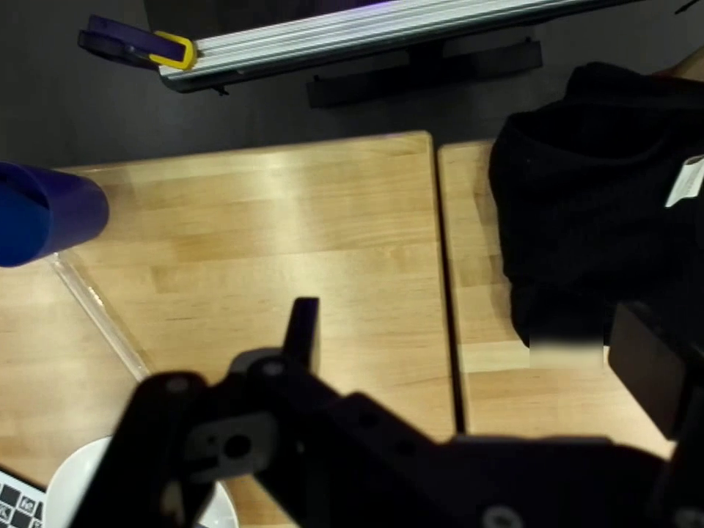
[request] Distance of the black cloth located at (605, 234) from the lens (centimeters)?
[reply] 39.8 cm.
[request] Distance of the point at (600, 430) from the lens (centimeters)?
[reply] 47.9 cm.
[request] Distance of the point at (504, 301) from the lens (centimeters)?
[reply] 47.5 cm.
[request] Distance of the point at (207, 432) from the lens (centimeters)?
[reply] 10.9 cm.
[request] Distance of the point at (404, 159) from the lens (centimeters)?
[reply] 47.0 cm.
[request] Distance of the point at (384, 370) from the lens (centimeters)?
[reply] 49.6 cm.
